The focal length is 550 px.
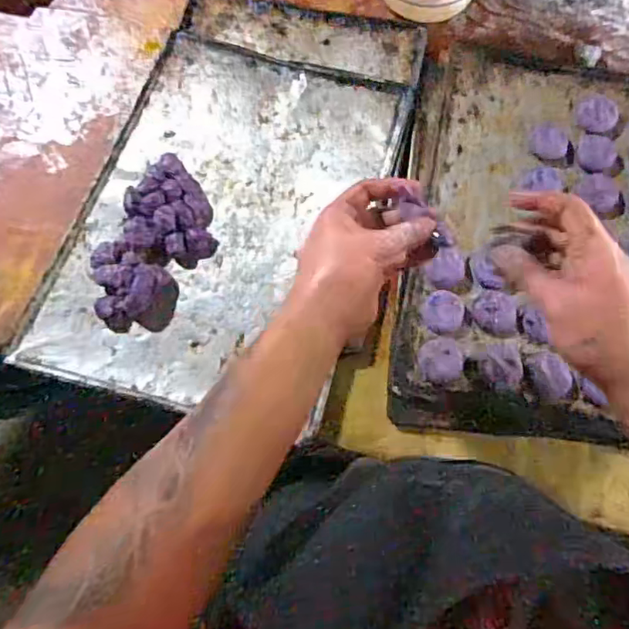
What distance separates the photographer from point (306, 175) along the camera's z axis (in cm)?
66.2

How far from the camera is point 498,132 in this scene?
0.64m

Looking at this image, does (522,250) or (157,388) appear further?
(157,388)

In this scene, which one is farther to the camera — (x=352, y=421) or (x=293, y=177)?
(x=293, y=177)

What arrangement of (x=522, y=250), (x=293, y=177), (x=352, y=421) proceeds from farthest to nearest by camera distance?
1. (x=293, y=177)
2. (x=352, y=421)
3. (x=522, y=250)

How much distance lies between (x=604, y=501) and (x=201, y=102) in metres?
0.64

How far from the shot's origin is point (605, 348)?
0.37 m

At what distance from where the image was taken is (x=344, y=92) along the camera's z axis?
2.171 feet

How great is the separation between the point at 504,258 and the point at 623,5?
58.3 centimetres

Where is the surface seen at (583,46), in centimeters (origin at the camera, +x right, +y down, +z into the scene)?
(36.4, -36.0, 65.3)

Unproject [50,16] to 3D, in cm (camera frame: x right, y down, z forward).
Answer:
(-35.2, -40.6, 73.1)

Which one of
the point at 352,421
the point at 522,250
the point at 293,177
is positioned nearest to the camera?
the point at 522,250

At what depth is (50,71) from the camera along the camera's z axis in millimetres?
712

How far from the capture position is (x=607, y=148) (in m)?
0.62

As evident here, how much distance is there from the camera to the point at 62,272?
0.65m

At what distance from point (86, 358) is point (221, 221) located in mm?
201

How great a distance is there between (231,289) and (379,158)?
231mm

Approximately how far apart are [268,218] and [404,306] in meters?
0.19

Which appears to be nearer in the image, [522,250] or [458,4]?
[522,250]

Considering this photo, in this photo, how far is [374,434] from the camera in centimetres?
60.2

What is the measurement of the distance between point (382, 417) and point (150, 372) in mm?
248

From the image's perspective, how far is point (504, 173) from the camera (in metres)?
0.64

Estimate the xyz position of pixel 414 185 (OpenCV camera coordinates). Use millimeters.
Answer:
(85, -108, 439)
